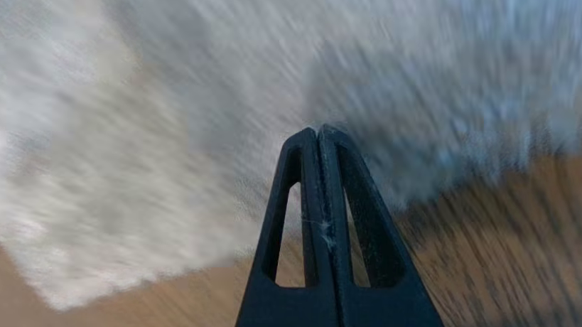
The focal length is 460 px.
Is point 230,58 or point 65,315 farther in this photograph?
point 65,315

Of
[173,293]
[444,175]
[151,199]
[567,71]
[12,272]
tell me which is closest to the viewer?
[567,71]

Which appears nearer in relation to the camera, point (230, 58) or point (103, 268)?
point (230, 58)

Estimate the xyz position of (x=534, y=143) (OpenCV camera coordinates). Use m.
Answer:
(0.064, -0.005, 0.120)

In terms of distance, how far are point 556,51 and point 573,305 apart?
85 mm

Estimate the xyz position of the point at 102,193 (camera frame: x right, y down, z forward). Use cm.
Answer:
(-8.5, 1.4, 20.5)

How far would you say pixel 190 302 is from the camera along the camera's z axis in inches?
9.15

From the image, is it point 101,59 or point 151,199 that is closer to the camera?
point 101,59

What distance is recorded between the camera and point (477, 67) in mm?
114

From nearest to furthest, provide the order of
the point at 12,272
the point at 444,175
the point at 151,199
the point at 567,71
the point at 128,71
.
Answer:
the point at 567,71, the point at 444,175, the point at 128,71, the point at 151,199, the point at 12,272

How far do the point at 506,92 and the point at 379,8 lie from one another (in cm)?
3.8

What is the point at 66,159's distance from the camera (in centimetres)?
20.2

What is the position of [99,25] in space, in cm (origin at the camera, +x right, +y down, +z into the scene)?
(-6.5, -4.6, 15.2)

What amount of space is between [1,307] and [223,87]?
1.003 feet

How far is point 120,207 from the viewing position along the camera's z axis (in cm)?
20.5

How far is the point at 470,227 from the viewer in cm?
14.3

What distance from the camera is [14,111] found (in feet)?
0.649

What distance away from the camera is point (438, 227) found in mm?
147

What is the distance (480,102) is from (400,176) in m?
0.034

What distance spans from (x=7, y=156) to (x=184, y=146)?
11.4cm

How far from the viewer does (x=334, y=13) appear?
119mm

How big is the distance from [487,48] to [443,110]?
0.066 ft

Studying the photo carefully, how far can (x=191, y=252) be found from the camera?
0.668 ft
